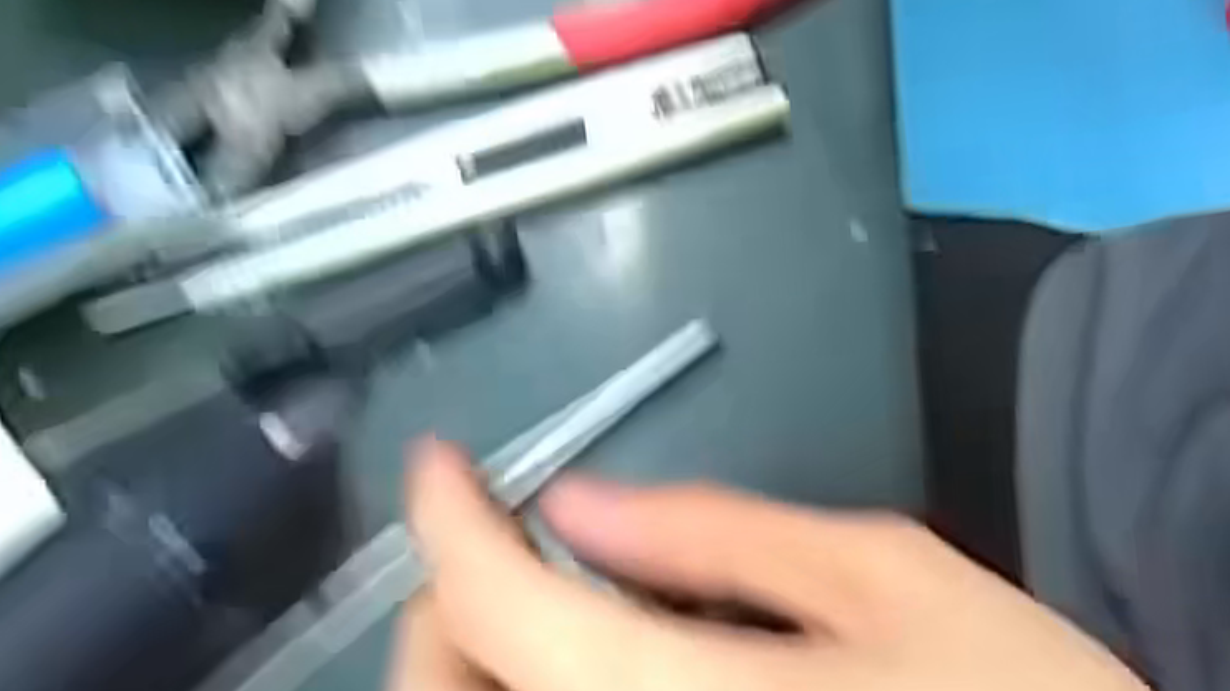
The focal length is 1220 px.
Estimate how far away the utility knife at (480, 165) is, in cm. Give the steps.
Edges: (84, 307), (779, 84)
Physical size across the line of sight ~ 14.6 cm
Size in pixels = sqrt((779 - 84)**2 + (307 - 84)**2) = 730 px
Distance from the camera = focal length * physical size / size in pixels = 1220 * 14.6 / 730 = 24.4 cm
